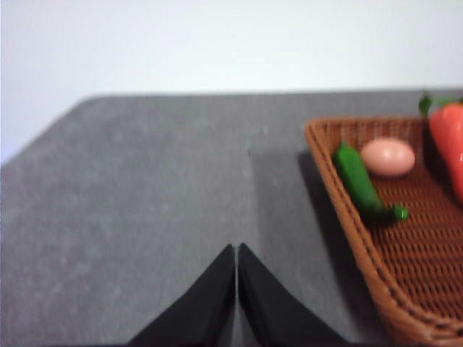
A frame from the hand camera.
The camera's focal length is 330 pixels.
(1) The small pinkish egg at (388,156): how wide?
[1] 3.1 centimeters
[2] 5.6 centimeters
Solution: 2
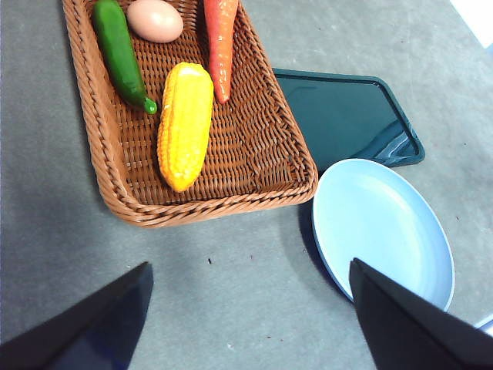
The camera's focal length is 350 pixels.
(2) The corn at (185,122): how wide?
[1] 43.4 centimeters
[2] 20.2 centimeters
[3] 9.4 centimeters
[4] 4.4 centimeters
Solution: 4
